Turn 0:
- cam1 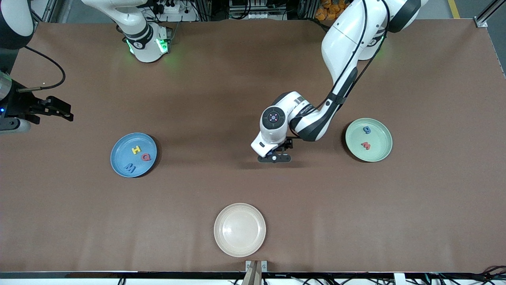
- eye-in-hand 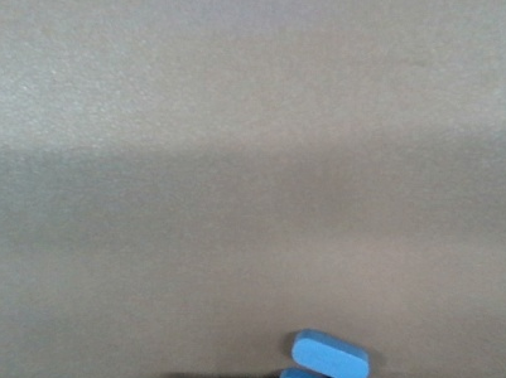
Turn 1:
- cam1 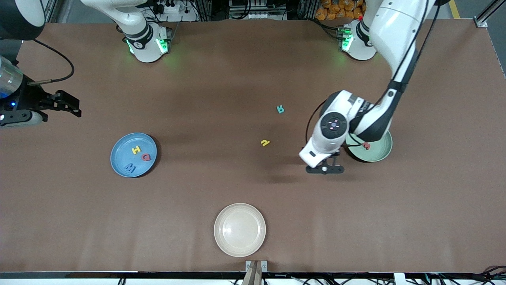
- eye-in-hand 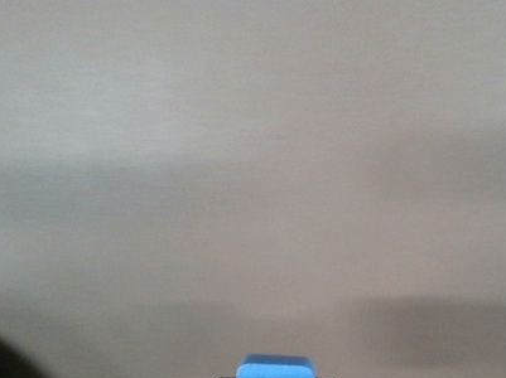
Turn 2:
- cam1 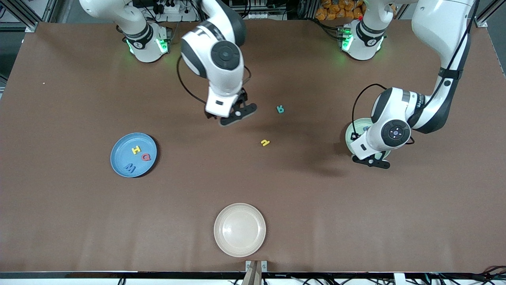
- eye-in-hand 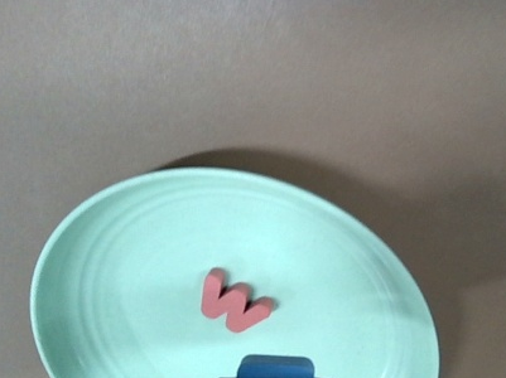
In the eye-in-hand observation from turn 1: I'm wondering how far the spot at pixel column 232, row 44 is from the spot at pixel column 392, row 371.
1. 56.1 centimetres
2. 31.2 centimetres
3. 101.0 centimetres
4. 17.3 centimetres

4

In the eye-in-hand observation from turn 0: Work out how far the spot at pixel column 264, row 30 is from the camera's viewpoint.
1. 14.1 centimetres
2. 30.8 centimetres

1

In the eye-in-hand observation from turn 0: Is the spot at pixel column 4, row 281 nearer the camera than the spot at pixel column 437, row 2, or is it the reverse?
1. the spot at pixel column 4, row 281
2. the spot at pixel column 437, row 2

2

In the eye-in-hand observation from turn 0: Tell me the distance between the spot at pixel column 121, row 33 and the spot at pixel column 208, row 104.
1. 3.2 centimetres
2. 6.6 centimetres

1

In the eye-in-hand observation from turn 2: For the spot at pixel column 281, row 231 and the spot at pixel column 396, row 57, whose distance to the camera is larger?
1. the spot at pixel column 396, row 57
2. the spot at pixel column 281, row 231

2

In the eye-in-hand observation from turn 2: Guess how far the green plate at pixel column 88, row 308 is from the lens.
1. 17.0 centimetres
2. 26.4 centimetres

2

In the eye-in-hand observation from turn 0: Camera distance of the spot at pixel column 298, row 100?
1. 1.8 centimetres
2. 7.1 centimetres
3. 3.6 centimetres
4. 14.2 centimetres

4

